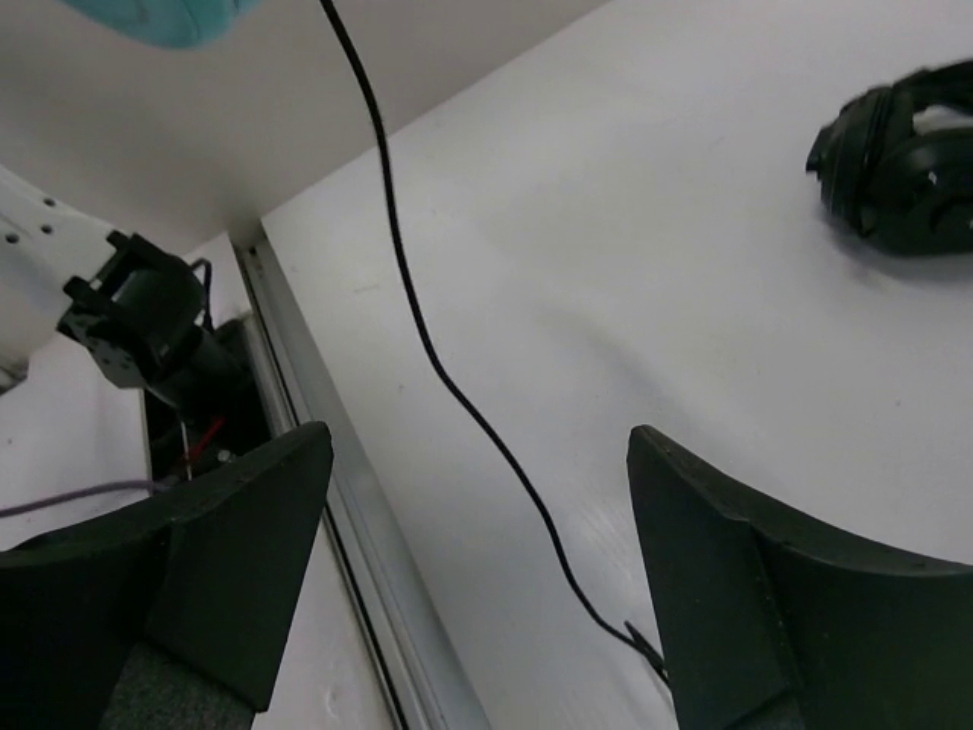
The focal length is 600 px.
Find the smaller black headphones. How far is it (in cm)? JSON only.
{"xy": [897, 183], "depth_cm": 32.7}
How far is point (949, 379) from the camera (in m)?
0.307
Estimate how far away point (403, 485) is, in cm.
39.2
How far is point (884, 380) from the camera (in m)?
0.320
